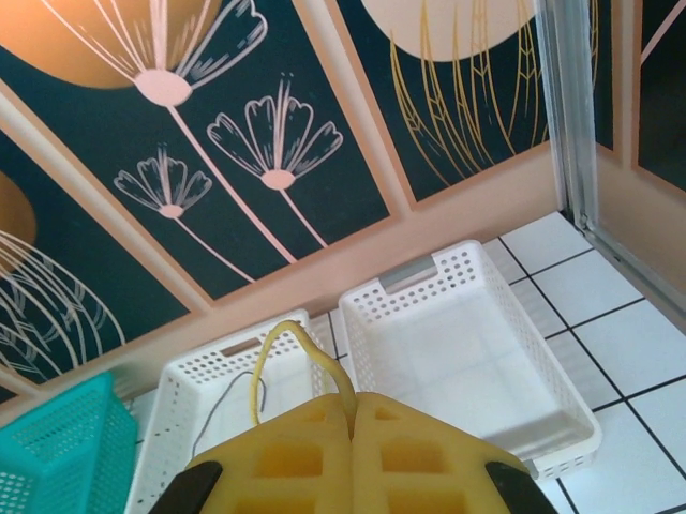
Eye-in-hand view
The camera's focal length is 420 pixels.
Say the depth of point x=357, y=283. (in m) 0.701 meters
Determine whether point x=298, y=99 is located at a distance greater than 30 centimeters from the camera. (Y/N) Y
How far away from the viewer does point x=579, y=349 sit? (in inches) 19.4 inches
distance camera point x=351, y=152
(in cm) 56.0 centimeters
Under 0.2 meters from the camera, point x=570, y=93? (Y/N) N
